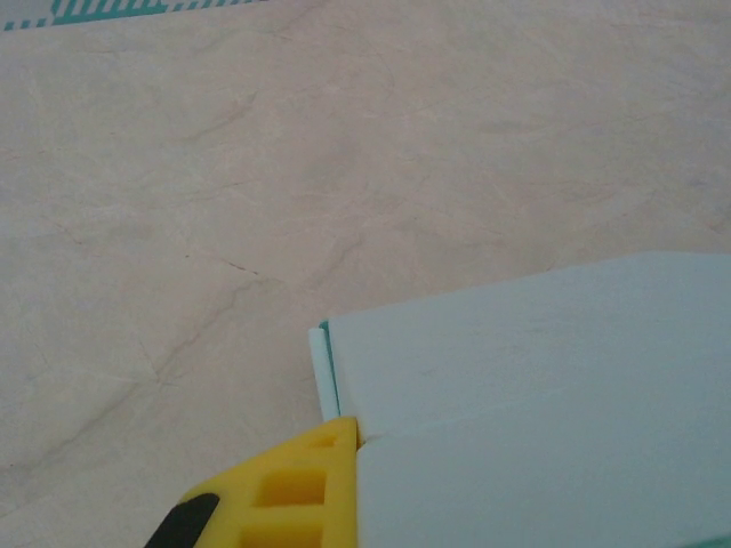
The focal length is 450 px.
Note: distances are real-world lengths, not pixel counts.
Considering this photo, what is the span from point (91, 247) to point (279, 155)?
0.393ft

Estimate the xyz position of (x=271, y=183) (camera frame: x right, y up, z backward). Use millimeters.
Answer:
(-53, 56, -270)

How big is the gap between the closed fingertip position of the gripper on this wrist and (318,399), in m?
0.12

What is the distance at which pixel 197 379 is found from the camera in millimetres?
209

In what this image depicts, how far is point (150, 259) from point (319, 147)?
0.12 metres

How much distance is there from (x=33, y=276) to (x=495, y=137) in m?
0.28

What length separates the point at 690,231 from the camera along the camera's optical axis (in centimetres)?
25.3

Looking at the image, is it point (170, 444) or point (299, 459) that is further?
point (170, 444)

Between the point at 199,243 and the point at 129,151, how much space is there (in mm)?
92

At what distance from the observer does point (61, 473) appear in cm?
18.8

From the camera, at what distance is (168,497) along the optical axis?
0.18m

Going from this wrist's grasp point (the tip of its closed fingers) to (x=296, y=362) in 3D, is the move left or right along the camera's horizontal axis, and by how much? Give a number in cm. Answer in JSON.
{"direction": "left", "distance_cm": 3.1}

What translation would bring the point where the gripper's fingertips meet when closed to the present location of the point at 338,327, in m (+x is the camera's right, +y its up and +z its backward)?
(-0.008, 0.017, -0.068)

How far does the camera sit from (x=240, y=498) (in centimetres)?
6.2

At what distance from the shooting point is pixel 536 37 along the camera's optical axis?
1.138 ft

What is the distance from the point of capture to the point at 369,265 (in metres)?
0.24

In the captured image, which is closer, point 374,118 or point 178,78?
point 374,118

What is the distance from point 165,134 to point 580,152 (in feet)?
0.88

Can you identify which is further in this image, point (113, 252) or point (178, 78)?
point (178, 78)

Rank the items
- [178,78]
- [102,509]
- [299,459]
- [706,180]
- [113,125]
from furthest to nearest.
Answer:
1. [178,78]
2. [113,125]
3. [706,180]
4. [102,509]
5. [299,459]

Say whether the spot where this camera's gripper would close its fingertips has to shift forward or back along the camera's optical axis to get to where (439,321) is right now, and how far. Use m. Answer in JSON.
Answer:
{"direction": "forward", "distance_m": 0.062}

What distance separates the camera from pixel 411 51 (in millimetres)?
336

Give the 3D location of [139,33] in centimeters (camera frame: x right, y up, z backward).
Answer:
(-17.1, 18.9, -34.7)

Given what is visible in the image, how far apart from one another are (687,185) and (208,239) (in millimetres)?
287

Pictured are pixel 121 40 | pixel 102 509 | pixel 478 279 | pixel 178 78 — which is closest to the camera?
pixel 102 509

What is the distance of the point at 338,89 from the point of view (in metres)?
0.31

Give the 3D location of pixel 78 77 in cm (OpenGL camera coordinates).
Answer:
(-20.3, 14.4, -32.0)
